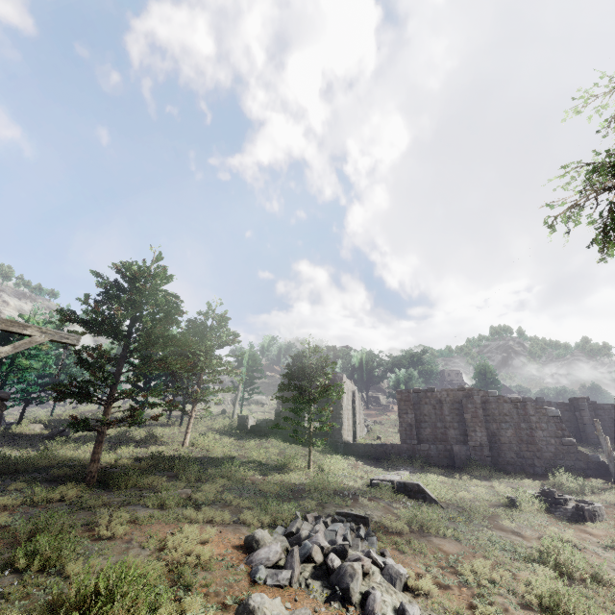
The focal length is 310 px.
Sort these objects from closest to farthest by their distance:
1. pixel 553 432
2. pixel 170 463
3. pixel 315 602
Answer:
pixel 315 602
pixel 170 463
pixel 553 432

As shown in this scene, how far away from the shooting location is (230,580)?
6.36 m

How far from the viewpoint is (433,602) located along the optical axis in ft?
24.0

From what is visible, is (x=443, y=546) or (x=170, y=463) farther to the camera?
(x=170, y=463)

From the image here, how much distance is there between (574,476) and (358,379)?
4518 cm

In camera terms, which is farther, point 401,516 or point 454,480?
point 454,480

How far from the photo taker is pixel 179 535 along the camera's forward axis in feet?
26.2

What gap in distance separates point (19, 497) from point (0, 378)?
53.9 ft

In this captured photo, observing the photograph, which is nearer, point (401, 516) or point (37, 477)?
point (401, 516)

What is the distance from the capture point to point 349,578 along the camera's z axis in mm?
6551

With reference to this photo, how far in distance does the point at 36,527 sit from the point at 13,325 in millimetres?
6272

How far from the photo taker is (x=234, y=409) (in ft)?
123

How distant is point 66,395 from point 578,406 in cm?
3900

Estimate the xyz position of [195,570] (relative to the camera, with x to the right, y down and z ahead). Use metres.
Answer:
(-2.41, 5.65, 6.61)

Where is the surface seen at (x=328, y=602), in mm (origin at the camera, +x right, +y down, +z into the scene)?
(420, 6006, 6250)

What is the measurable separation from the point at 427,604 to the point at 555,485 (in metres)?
17.2

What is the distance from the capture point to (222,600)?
19.3 ft

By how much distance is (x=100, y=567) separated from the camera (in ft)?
21.5

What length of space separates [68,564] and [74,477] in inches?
342

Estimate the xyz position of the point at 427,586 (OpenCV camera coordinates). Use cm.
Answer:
(295, 688, 757)

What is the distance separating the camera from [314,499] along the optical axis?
42.2ft

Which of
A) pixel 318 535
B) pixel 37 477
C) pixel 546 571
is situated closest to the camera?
pixel 318 535

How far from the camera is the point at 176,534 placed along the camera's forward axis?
27.5 ft
